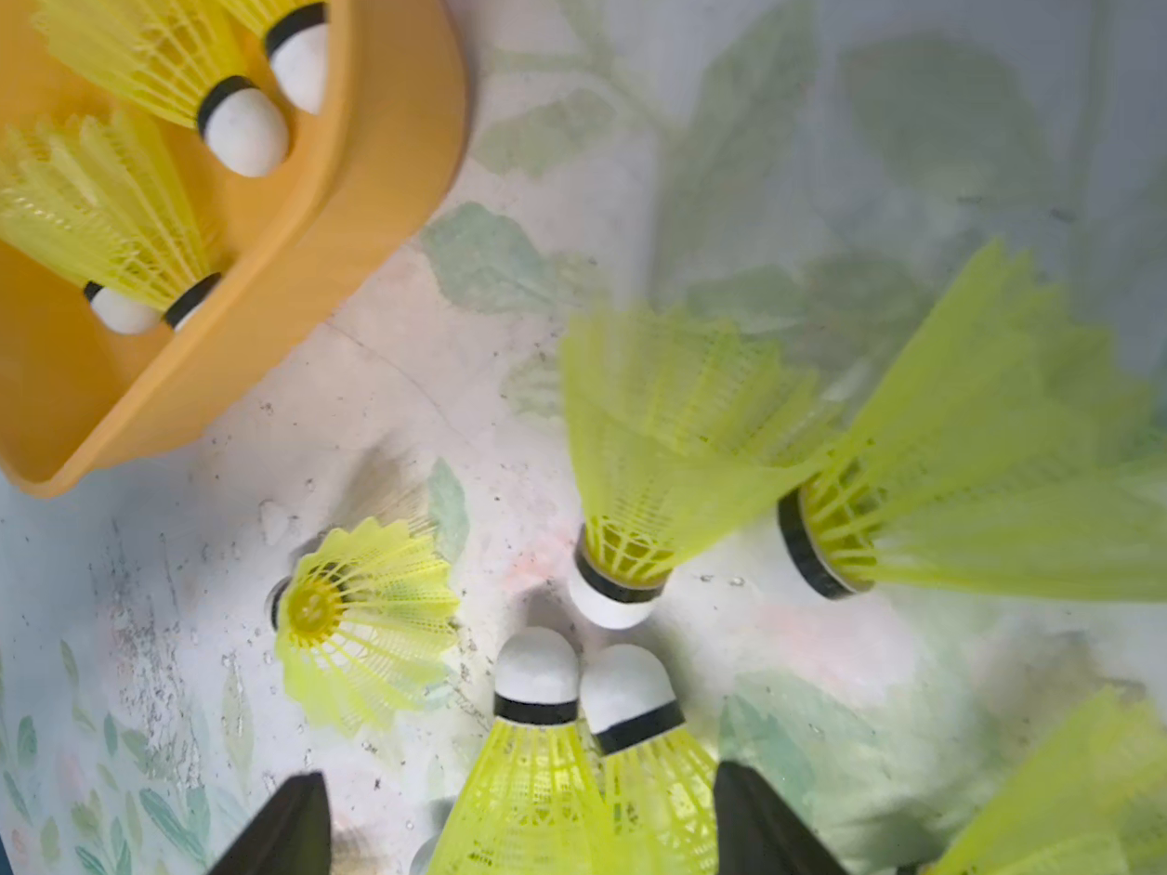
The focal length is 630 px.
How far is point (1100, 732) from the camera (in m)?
0.137
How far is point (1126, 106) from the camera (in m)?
0.122
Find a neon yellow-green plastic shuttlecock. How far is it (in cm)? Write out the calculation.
Position in the image: (368, 602)
Edges: (276, 647), (457, 603)
Size in the image = √((457 − 276)² + (647 − 603)²) = 186 px
Actual size ≈ 6.8 cm
Distance = focal length × actual size ÷ size in the image = 630 × 6.8 ÷ 186 = 23.0 cm
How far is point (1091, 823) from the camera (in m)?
0.122
